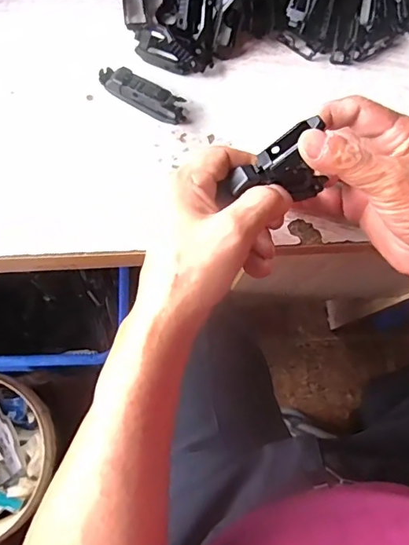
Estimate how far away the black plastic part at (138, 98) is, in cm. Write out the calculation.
Edge pixels: (99, 71), (186, 119)
Real span ≈ 8.2 cm
Span in pixels = √((186 − 99)² + (119 − 71)²) = 99 px
Focal length ≈ 490 px
Depth = focal length × real span ÷ span in pixels = 490 × 8.2 ÷ 99 = 40.6 cm
